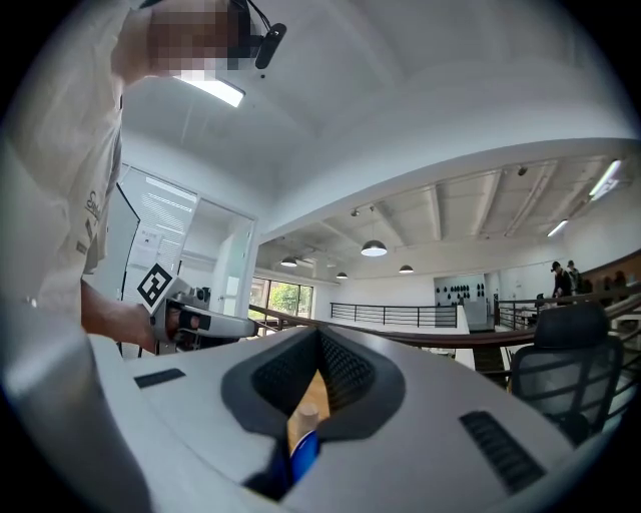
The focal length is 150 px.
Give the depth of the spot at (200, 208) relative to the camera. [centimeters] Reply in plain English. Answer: The range from the camera to the spot at (200, 208) is 181.9 cm.
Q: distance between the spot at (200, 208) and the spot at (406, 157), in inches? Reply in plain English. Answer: The spot at (200, 208) and the spot at (406, 157) are 103.3 in apart.
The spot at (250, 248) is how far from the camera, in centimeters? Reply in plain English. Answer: The spot at (250, 248) sits 223.9 cm from the camera.
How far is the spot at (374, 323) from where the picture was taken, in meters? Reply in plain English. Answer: Seen from the camera, the spot at (374, 323) lies at a depth of 5.959 m.
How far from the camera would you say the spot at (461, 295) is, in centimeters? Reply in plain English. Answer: Along the camera's viewing axis, the spot at (461, 295) is 483.8 cm out.
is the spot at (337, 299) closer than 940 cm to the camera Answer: Yep
